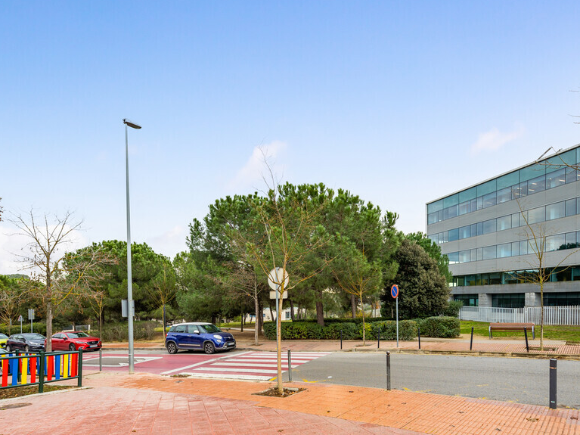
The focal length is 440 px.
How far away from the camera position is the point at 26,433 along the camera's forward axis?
6.88 m

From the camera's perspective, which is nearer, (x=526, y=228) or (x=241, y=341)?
(x=241, y=341)

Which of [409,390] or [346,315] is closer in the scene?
[409,390]

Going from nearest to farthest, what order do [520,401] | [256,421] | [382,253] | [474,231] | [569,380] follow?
[256,421], [520,401], [569,380], [382,253], [474,231]

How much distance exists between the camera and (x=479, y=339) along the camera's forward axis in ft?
76.3

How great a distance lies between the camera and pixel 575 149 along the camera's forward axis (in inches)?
1410

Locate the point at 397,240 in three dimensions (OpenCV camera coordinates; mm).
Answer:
(6418, 1409, 26731)

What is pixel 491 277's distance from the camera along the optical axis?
155ft

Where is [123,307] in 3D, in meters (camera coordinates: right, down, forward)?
(-6.19, 3.35, 16.42)

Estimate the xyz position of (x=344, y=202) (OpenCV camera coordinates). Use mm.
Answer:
(3177, -878, 26061)

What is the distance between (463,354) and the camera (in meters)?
17.3

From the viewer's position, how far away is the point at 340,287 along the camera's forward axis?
81.6 feet

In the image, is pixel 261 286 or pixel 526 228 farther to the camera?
pixel 526 228

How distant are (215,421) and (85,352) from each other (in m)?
23.6

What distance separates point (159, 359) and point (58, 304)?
17.5 feet

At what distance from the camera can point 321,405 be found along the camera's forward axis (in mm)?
8616

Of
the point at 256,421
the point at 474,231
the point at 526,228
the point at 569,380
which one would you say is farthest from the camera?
the point at 474,231

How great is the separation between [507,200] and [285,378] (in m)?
38.1

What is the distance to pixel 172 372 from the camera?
1574 centimetres

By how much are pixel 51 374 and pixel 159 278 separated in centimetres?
2620

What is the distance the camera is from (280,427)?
6.97 m

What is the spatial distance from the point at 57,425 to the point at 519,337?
916 inches

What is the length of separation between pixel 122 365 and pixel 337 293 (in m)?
12.8
